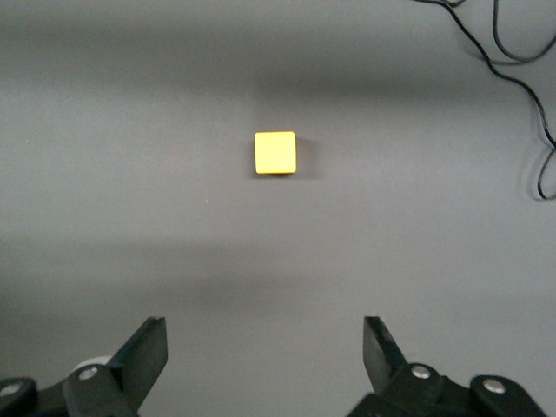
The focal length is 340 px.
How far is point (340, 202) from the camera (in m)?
0.468
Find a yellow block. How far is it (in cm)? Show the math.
Pixel: (274, 147)
Edge pixels: (275, 132), (275, 173)
Apparent size = 173 - 132 = 41 px
True size ~ 5.1 cm
Depth = focal length * true size / apparent size = 340 * 5.1 / 41 = 42.3 cm
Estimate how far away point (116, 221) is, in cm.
49.2
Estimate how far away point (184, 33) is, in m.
0.459
